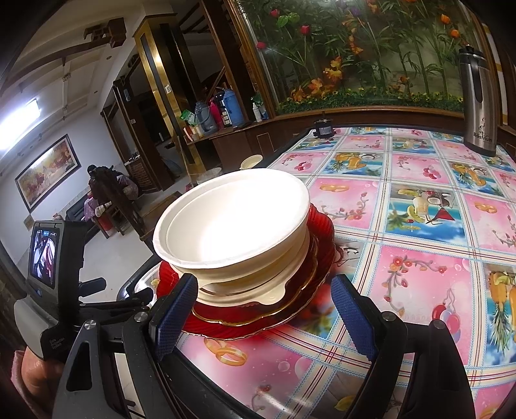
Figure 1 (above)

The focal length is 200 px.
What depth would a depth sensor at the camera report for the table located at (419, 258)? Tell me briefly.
Close to 0.168 metres.
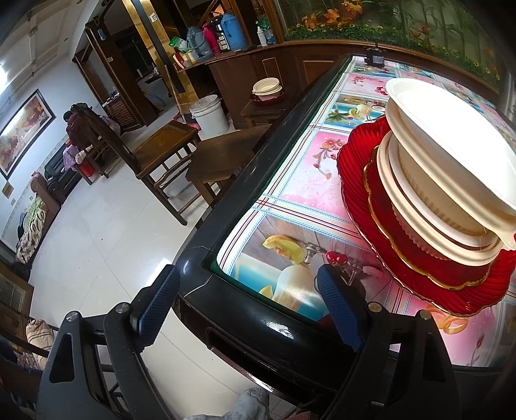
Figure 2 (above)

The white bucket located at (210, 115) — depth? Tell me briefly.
1.643 metres.
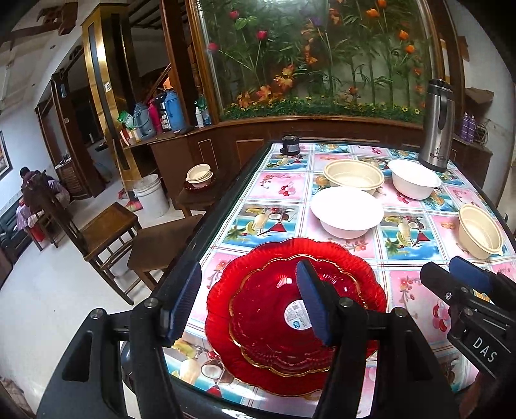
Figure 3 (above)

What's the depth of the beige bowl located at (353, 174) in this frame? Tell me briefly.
0.446 metres, roughly.
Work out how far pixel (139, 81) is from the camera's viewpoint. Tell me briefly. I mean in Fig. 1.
Roughly 2.581 metres from the viewpoint.
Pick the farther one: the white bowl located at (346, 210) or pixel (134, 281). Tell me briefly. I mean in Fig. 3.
Pixel (134, 281), by depth.
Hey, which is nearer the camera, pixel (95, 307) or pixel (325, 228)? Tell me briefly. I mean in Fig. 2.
Pixel (325, 228), I think.
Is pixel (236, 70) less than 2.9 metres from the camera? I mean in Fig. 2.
Yes.
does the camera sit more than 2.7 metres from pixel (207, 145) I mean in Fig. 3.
No.
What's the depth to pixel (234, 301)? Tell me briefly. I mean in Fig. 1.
0.147 metres.
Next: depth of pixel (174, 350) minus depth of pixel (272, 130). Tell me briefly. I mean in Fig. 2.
Just about 0.522 metres.
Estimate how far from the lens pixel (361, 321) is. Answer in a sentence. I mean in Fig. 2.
The depth is 0.061 metres.
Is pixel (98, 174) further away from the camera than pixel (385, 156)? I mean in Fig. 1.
Yes.
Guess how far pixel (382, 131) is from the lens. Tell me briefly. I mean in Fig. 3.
Around 1.068 metres.
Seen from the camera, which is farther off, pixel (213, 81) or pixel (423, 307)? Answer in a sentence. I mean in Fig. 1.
It's pixel (213, 81).
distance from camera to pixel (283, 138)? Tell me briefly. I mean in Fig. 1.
1.500 metres.
